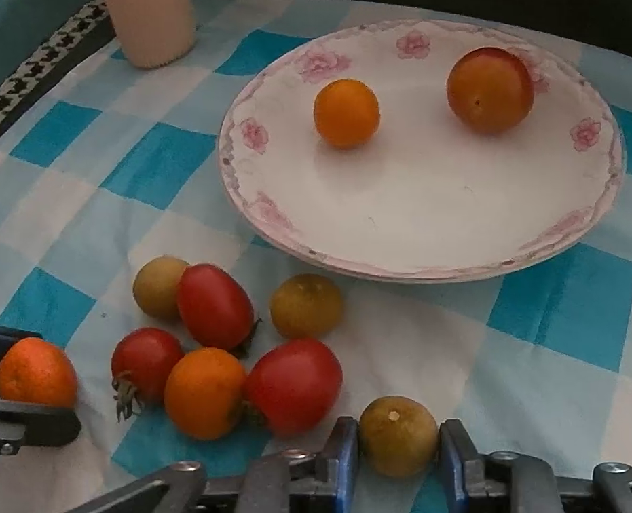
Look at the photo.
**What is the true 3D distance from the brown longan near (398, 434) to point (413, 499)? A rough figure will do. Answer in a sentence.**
I'd say 38 millimetres.

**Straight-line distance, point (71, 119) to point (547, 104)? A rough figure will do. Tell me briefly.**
Somewhere around 304 millimetres.

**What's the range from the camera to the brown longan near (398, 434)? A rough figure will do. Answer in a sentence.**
Its depth is about 130 millimetres.

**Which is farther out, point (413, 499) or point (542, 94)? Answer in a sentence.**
Point (542, 94) is further.

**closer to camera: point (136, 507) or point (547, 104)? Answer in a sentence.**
Point (136, 507) is nearer the lens.

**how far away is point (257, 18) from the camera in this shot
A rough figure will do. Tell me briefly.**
Around 363 millimetres.

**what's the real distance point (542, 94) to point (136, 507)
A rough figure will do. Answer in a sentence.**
My estimate is 250 millimetres.

